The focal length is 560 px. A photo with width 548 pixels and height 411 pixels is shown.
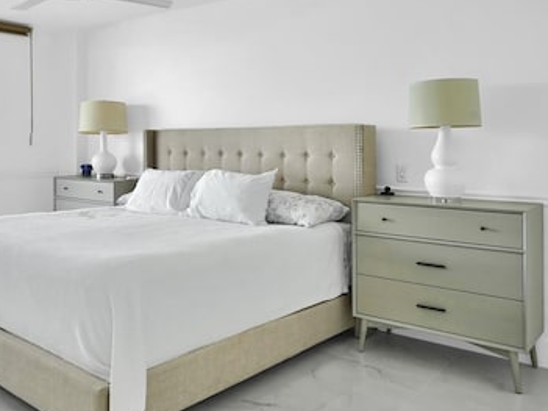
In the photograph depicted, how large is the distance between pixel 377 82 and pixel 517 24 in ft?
2.77

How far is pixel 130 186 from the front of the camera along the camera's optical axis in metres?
4.72

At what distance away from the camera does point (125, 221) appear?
3384 millimetres

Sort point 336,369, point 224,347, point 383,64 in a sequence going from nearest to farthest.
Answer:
point 224,347, point 336,369, point 383,64

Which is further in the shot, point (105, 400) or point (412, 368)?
point (412, 368)

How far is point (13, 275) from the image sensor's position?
2.39 m

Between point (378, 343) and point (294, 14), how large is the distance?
90.7 inches

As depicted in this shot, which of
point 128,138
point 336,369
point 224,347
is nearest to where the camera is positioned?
point 224,347

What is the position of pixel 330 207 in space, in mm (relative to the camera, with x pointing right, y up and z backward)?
(334, -3, -3548)

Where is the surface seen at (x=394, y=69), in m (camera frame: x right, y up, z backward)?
(0.76, 0.88, -3.66)

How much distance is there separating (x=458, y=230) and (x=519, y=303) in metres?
0.43

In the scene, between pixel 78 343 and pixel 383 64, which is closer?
pixel 78 343

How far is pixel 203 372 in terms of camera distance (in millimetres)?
2426

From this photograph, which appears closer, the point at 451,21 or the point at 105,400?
the point at 105,400

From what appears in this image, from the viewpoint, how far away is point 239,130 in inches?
166

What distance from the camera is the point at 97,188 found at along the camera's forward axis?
4.77 metres

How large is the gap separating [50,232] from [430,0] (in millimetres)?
2647

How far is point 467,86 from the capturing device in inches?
121

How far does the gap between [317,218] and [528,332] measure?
46.6 inches

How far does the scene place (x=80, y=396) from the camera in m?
2.03

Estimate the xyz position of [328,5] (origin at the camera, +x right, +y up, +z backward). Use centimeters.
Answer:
(37, 139, -387)

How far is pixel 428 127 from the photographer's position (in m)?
3.13

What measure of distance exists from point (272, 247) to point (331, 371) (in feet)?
2.42
